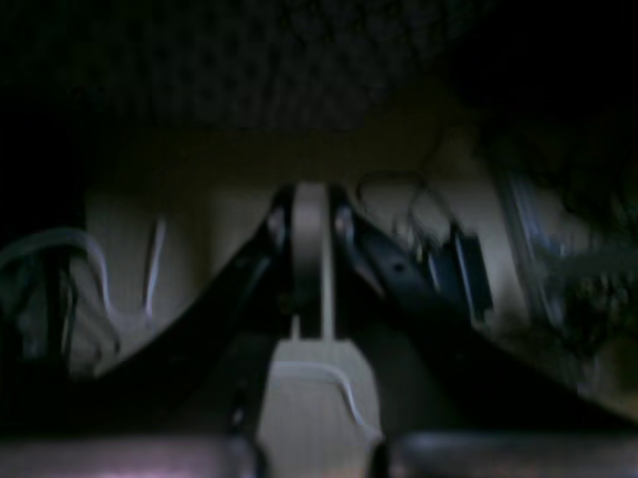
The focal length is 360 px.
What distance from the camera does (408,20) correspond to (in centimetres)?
28.1

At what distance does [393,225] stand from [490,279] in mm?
294

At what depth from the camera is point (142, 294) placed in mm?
683

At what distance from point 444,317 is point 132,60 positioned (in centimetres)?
35.3

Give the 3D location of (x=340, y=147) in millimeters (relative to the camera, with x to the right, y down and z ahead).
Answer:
(52, -221, 880)

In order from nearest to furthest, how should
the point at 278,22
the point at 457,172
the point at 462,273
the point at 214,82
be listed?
1. the point at 278,22
2. the point at 214,82
3. the point at 462,273
4. the point at 457,172

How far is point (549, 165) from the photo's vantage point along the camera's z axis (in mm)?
1055

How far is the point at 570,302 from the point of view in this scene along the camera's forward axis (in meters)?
0.94

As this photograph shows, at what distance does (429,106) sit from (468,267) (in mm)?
457

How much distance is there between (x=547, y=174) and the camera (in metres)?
1.05

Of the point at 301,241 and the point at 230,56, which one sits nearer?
the point at 301,241

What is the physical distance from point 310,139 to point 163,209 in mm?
361

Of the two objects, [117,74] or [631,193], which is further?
[631,193]

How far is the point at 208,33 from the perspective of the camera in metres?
0.31

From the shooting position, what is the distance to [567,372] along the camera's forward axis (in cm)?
88.3

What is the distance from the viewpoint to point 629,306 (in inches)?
39.70

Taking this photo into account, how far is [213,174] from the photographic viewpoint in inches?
30.27

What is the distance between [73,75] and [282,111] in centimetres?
18.8

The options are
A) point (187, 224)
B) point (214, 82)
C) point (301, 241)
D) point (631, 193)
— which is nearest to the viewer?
point (301, 241)

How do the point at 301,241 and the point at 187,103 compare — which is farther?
the point at 187,103

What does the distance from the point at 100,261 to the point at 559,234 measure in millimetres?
1127

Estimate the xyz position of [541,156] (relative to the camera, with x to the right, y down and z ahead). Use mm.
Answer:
(651, -242, 1053)

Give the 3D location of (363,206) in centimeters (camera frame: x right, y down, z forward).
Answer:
(10.7, -7.7, 86.6)
